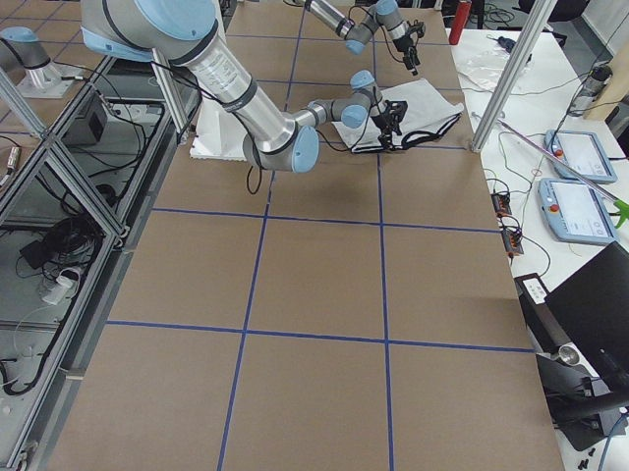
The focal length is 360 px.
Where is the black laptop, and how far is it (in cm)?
(578, 329), 93.5 cm
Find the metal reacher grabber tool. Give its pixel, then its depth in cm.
(619, 207), 131.9 cm
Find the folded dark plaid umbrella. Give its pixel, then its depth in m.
(504, 41), 2.071 m
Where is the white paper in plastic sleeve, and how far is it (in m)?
(482, 64), 1.978 m
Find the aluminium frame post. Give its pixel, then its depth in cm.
(539, 17), 101.7 cm
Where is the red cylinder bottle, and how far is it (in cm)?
(462, 15), 198.5 cm
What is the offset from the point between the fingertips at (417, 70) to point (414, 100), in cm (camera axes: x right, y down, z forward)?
-0.7, 12.6, 2.3
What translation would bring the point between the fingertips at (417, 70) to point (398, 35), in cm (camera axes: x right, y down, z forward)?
-11.1, -8.7, -12.1
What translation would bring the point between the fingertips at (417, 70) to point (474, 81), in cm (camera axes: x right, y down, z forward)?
37.3, -6.0, 27.4
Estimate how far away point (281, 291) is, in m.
1.092
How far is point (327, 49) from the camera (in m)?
1.876
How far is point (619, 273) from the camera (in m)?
0.786
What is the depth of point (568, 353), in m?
1.060
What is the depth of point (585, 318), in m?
0.899
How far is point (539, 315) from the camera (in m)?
1.092
